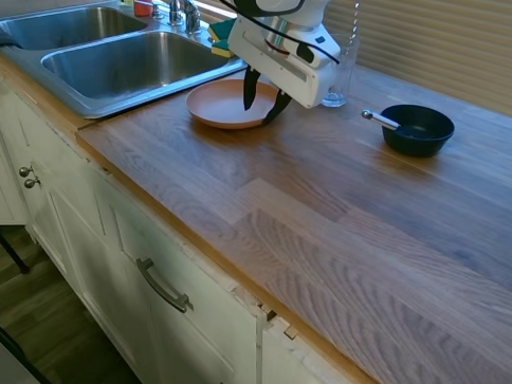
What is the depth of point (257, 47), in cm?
69.0
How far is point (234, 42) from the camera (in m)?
0.720
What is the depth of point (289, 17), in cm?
59.8
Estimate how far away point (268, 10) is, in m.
0.538
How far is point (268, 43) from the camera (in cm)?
65.8
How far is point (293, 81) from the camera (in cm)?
66.8
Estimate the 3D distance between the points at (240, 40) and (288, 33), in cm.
12.3
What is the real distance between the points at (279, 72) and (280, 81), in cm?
1.6
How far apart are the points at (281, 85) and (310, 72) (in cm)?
7.1
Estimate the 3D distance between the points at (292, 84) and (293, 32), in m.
0.092
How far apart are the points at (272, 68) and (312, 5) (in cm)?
13.4
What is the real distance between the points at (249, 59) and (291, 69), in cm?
8.7
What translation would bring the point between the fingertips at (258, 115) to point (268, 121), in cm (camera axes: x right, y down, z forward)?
1.7, 1.1, -2.7
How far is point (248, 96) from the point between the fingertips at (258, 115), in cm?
4.2
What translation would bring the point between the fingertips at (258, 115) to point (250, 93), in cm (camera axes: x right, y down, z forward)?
-1.5, -3.9, -2.3
